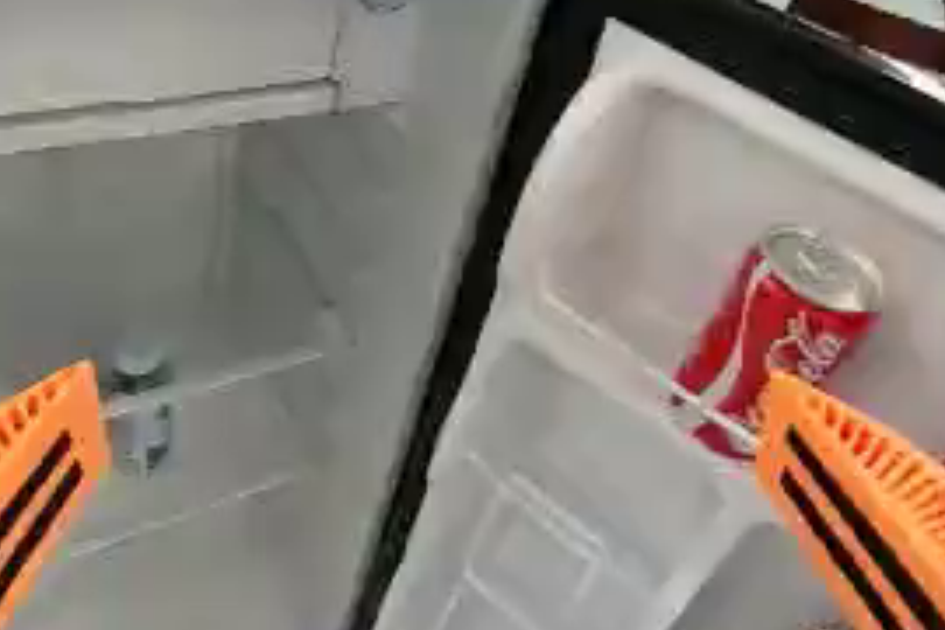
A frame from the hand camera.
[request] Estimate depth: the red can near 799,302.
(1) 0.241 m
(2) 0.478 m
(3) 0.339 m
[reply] (3)
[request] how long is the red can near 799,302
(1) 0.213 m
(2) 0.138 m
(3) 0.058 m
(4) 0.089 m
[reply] (4)
